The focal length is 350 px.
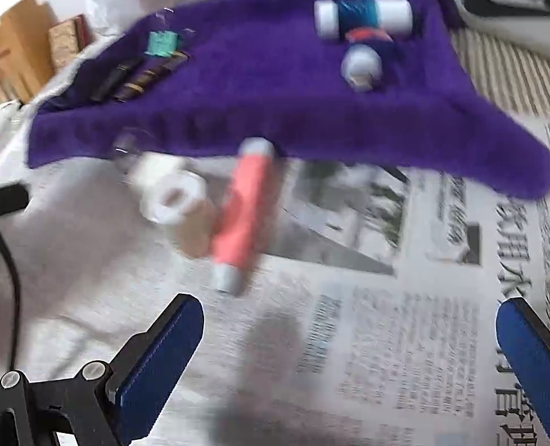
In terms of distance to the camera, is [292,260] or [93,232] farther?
[93,232]

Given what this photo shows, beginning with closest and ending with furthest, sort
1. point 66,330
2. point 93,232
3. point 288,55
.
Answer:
1. point 66,330
2. point 93,232
3. point 288,55

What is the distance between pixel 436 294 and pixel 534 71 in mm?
221

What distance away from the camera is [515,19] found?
0.199m

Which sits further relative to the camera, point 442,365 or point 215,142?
point 215,142

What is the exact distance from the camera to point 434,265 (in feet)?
0.431

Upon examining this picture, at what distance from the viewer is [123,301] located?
0.511ft

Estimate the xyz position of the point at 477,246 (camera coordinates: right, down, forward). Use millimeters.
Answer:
(86, 12, 130)

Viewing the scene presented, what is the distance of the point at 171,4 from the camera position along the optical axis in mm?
415

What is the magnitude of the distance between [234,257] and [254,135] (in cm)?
7.3

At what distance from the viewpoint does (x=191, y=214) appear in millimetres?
146

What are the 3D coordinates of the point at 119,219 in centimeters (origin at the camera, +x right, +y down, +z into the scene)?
(-9.4, -0.1, 19.3)

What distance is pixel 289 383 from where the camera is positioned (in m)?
0.116

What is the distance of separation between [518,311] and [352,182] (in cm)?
10.5

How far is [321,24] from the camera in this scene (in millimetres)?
243

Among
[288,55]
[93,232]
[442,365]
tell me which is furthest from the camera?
[288,55]

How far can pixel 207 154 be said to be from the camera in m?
0.204

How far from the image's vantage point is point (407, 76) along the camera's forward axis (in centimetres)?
20.8

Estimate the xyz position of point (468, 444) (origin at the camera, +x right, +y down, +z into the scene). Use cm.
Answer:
(5.9, 7.7, 8.5)

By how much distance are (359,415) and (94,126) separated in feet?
0.769

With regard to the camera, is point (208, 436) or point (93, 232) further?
point (93, 232)

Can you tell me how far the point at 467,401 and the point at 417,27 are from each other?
0.895 feet

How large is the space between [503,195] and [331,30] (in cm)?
18.9
